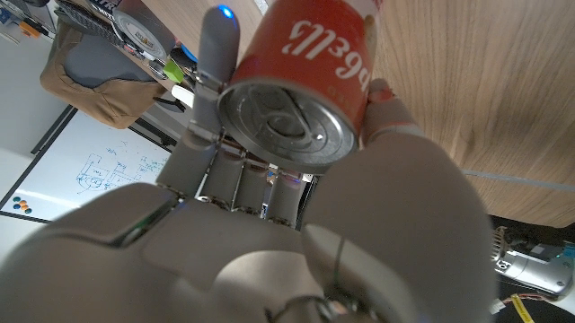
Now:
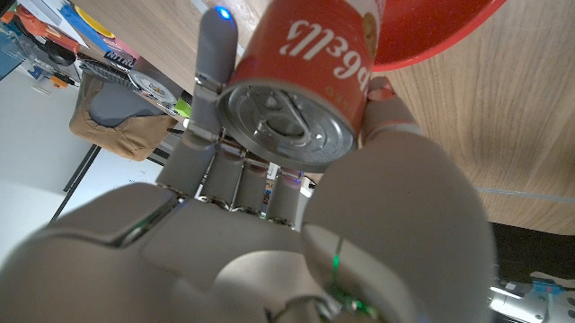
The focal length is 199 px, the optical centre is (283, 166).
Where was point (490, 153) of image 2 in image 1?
[504, 130]
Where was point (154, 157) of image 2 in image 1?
[137, 127]
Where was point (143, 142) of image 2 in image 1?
[125, 109]
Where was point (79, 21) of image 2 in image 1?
out of view
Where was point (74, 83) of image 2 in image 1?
[47, 34]
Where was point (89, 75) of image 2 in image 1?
[66, 24]
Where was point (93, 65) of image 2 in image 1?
[71, 9]
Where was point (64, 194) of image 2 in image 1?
[31, 156]
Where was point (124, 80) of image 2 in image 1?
[107, 31]
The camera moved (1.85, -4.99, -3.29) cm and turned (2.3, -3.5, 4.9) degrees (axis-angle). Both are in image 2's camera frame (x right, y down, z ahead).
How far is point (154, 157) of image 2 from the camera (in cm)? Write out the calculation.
In image 1: (137, 127)
Lens distortion: small
Corrected for the turn = (137, 127) rotated by (-2.3, 3.5, -4.9) degrees = (153, 148)
Shift in y = 148 - 157 = -9 px, too small to triangulate
Estimated depth ~ 175.9 cm
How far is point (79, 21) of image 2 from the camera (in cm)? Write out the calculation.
In image 1: out of view, so can't triangulate
Estimated depth ~ 59.9 cm
